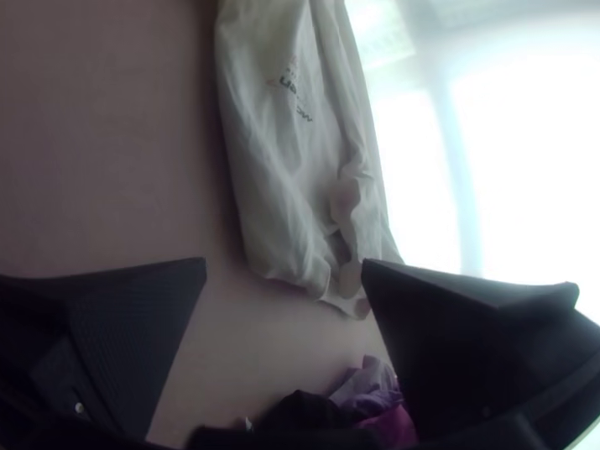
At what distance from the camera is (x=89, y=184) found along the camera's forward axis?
125mm

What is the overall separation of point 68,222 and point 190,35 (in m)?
0.176

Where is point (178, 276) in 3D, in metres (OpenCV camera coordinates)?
(-0.039, 0.017, 0.086)

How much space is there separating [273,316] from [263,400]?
0.078 metres

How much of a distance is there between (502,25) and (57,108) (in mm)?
935

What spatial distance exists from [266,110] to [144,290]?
199 mm

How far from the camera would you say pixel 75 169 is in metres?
0.118

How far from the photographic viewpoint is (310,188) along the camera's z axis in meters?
0.307

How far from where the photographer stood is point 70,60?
0.354ft

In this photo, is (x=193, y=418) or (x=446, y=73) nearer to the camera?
(x=193, y=418)

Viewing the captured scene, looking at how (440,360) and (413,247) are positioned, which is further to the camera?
(413,247)

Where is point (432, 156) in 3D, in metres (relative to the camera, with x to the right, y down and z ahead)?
(0.328, -0.160, 0.642)

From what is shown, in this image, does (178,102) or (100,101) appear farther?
(178,102)

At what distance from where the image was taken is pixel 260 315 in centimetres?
22.6

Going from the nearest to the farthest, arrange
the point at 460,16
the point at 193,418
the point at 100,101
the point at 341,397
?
the point at 100,101 < the point at 193,418 < the point at 341,397 < the point at 460,16

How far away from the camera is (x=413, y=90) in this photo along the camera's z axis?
0.659 m

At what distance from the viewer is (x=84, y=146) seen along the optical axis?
0.400 ft

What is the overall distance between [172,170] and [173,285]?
11.4 cm

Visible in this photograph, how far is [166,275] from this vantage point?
0.257 ft

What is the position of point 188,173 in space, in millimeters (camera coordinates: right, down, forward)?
(-76, -34, 184)

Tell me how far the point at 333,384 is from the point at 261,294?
0.173m

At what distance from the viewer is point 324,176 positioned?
0.337m

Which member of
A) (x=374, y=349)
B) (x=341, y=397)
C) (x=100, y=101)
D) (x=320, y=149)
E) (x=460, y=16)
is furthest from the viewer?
(x=460, y=16)
